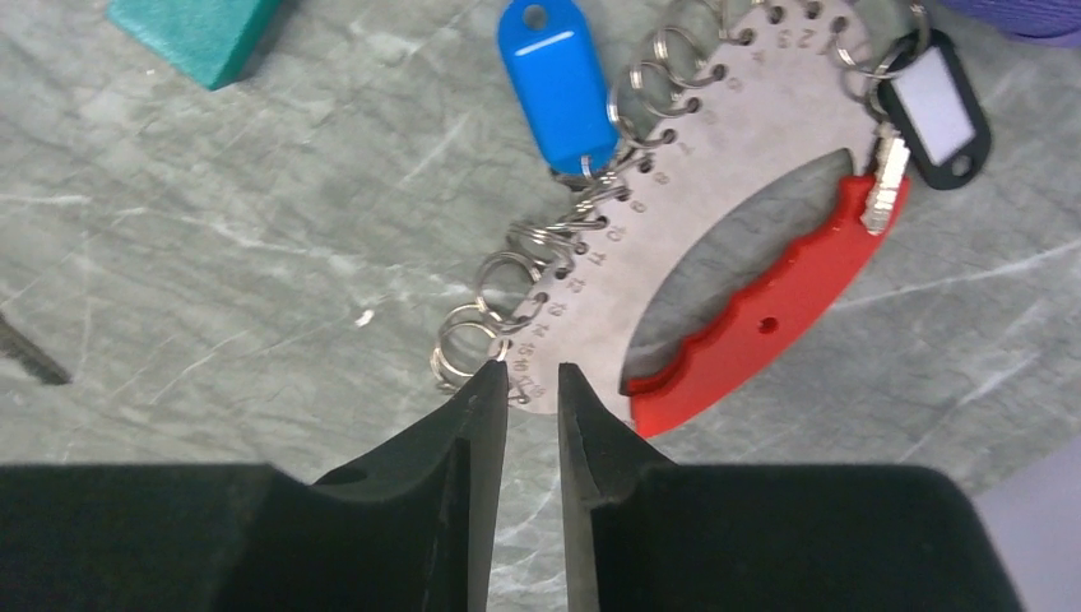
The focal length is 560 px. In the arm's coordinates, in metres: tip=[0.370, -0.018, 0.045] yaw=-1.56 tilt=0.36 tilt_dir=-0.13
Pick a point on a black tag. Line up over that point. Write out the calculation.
Black tag: pixel (928, 98)
Spot straight below the gripper: (527, 304)
Error right in the picture: about 0.111 m
Error up in the picture: about 0.064 m
Picture right, in the arm's axes = (cos(yaw), sin(yaw)) = (cos(-1.56), sin(-1.56)) = (0.011, -1.000)
Picture up, in the arm's axes = (-sin(yaw), cos(yaw)) = (1.000, 0.011)
Move = error right * picture right + error up * picture up = 0.111 * (0.011, -1.000) + 0.064 * (1.000, 0.011) = (0.065, -0.110) m
Goal = tip + move = (0.370, -0.018) + (0.065, -0.110) = (0.435, -0.128) m
Length of the move = sqrt(0.065^2 + (-0.110)^2) = 0.128 m
Lined up to begin with (within 0.02 m)? 0.128 >= 0.02, so no
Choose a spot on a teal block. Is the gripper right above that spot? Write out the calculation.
Teal block: pixel (204, 32)
Spot straight below the gripper: (527, 304)
Error right in the picture: about -0.073 m
Error up in the picture: about 0.082 m
Picture right, in the arm's axes = (cos(yaw), sin(yaw)) = (cos(-1.56), sin(-1.56)) = (0.011, -1.000)
Picture up, in the arm's axes = (-sin(yaw), cos(yaw)) = (1.000, 0.011)
Move = error right * picture right + error up * picture up = -0.073 * (0.011, -1.000) + 0.082 * (1.000, 0.011) = (0.081, 0.074) m
Goal = tip + move = (0.370, -0.018) + (0.081, 0.074) = (0.451, 0.056) m
Length of the move = sqrt(0.081^2 + 0.074^2) = 0.110 m
Lined up (within 0.02 m)? 0.110 >= 0.02, so no
